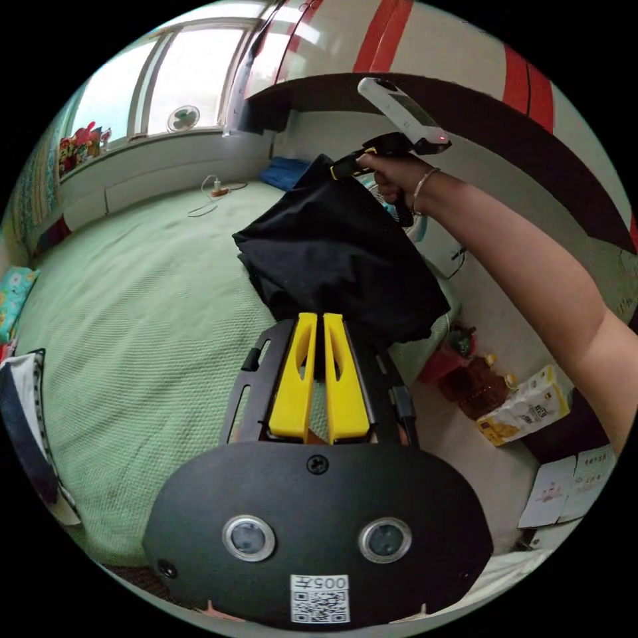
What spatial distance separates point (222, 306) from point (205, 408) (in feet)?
0.708

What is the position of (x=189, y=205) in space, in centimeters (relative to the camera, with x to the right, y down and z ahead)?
(-72.0, -64.6, 73.3)

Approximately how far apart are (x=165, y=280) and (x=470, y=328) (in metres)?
1.390

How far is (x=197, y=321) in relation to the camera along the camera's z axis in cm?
32.9

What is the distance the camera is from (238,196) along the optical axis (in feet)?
2.896

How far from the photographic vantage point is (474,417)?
93.5 cm

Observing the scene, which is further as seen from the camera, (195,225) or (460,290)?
(460,290)

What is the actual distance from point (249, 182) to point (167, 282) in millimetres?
1290

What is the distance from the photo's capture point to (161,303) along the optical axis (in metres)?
0.331

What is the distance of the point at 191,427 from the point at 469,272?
3.933 feet

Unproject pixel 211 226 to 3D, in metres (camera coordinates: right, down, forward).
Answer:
(-0.435, -0.387, 0.597)

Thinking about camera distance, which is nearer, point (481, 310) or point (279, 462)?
point (279, 462)

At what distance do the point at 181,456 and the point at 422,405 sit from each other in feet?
3.852

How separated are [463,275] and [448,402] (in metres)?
0.828

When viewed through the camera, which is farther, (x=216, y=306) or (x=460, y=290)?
(x=460, y=290)

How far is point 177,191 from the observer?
2.909 feet

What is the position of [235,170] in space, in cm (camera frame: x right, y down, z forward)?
(-69.0, -123.3, 108.5)

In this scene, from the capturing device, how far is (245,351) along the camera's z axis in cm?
32.3

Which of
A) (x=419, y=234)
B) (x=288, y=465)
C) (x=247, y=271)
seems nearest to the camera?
(x=288, y=465)

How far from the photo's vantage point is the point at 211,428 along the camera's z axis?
228mm

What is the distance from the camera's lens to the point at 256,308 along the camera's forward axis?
0.388 m

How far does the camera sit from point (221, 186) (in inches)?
39.89

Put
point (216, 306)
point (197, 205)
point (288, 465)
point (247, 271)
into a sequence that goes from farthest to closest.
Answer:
1. point (197, 205)
2. point (247, 271)
3. point (216, 306)
4. point (288, 465)
